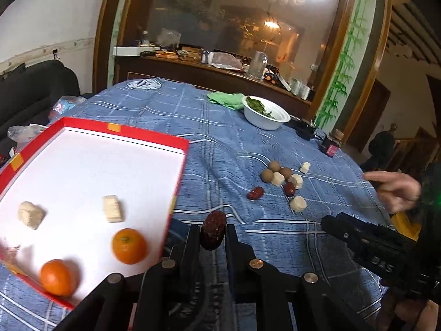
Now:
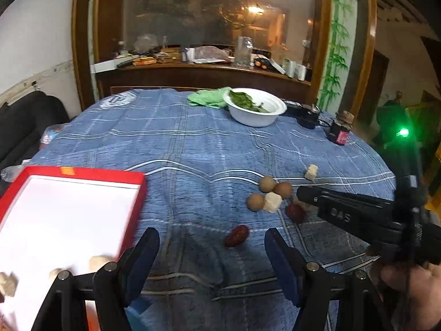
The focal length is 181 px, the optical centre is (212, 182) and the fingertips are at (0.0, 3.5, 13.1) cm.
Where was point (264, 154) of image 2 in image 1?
[272, 148]
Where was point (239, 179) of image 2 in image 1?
[256, 159]
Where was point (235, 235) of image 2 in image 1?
[255, 192]
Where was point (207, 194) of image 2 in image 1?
[236, 162]
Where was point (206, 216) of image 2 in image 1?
[236, 176]
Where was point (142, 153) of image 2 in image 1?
[183, 127]
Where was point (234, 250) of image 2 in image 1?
[254, 201]
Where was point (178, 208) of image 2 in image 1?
[216, 167]
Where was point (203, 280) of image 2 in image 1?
[238, 214]
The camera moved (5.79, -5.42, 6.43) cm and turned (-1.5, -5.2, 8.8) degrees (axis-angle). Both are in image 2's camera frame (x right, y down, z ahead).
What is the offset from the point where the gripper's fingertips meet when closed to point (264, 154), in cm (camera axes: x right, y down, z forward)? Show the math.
Same point in image 1: (272, 148)
Lens distortion: too large to triangulate
Estimated depth ≈ 28.2 cm
Right of the camera ≈ 8.5 cm
Down from the camera ≈ -4.5 cm
Offset = (right, down, depth) − fingertips = (8.5, -4.5, 28.2) − (0.0, 3.5, 13.1) = (8.5, -8.0, 15.1) cm
Between the fingers? no
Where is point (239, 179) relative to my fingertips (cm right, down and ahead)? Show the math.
Same point in image 1: (256, 159)
Lens distortion: small
Without the rotation = (256, 159) rotated by (1.5, 5.2, -8.8) degrees = (269, 146)
Parallax in y = 146 − 179 = -33 px
Pixels from centre = 146 − 182 = -36 px
Depth = (focal length × move down − pixels from centre × move ahead) / parallax = (181 × (-5.42) − (-36) × 6.43) / (-33) = (-981.02 − (-231.48)) / (-33) = -749.54 / (-33) = 22.7 cm
Right of the camera = (x − centre x) × depth / focal length = (239 − 212) × 22.7 / 181 = 3.4 cm
Down from the camera = (y − centre y) × depth / focal length = (179 − 182) × 22.7 / 181 = -0.4 cm
Offset = (right, down, depth) − fingertips = (3.4, -0.4, 22.7) − (0.0, 3.5, 13.1) = (3.4, -3.9, 9.6) cm
Between the fingers? no
